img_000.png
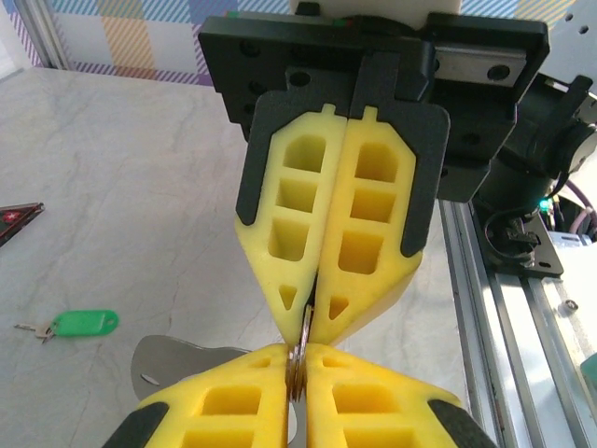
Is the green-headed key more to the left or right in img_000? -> left
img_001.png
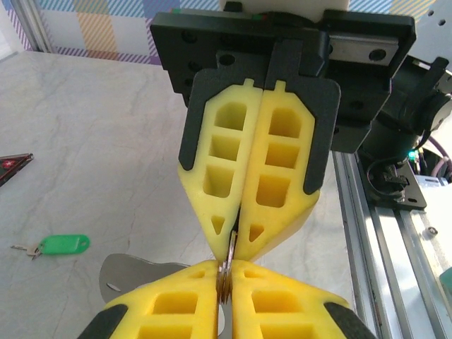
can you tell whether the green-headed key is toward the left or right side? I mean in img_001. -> left
